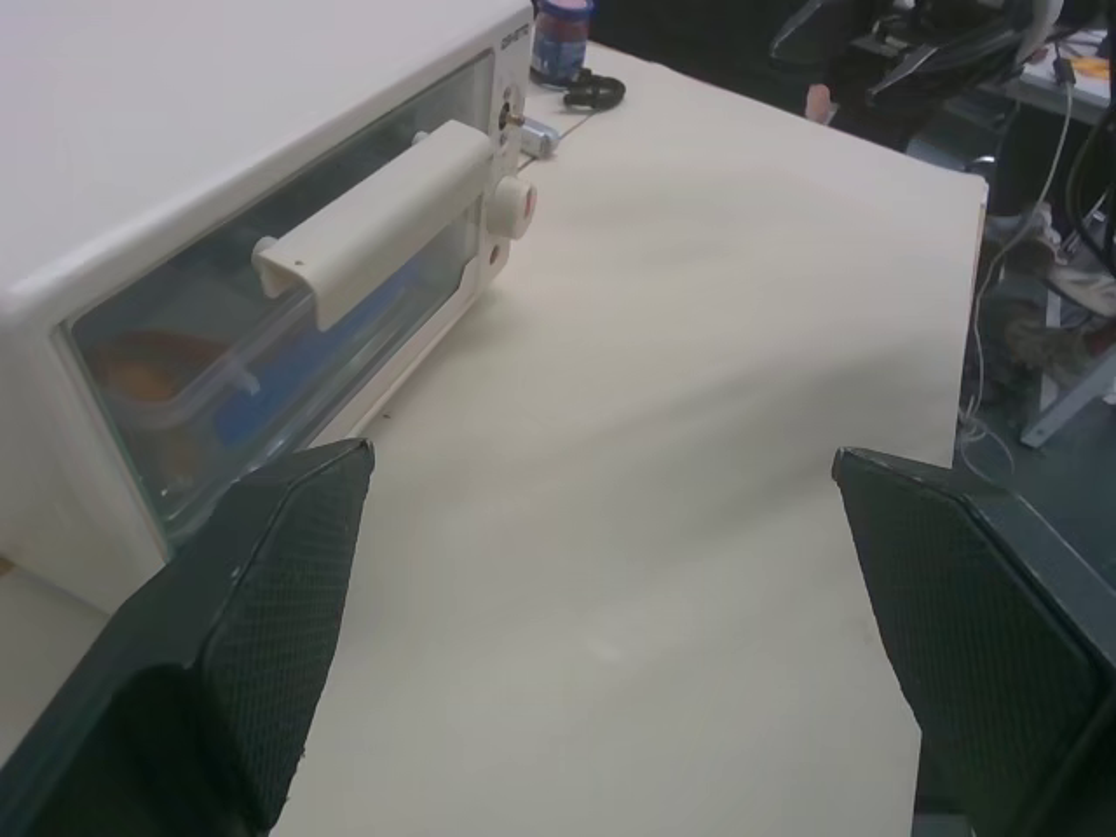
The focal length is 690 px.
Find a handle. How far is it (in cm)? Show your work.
Pixel: (375, 218)
Opposite edges: (355, 187), (410, 256)
Size in the image = √((410 - 355)² + (256 - 187)²) = 88 px
Physical size ≈ 3.0 cm
Depth = focal length × physical size / size in the image = 690 × 3.0 / 88 = 23.5 cm
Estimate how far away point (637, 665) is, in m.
0.30
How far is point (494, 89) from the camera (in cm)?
32.3
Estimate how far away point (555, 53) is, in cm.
67.0
